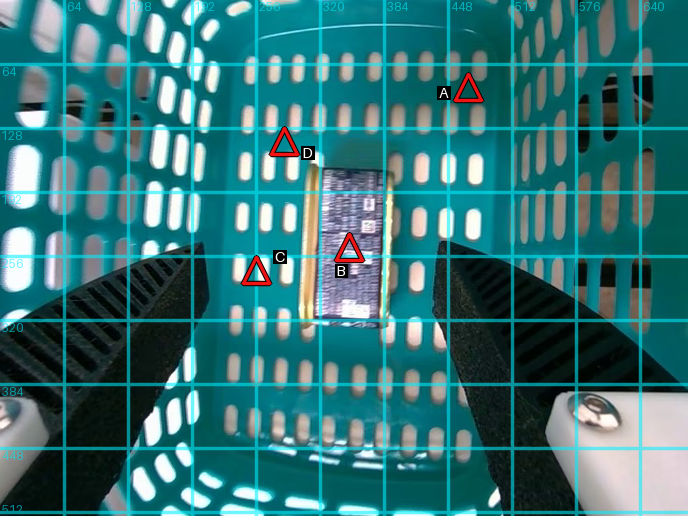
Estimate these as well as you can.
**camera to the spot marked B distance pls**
9.4 inches.

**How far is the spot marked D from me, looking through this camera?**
11.9 inches.

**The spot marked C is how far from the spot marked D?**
3.8 inches.

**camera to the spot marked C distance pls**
12.0 inches.

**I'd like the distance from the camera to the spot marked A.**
11.3 inches.

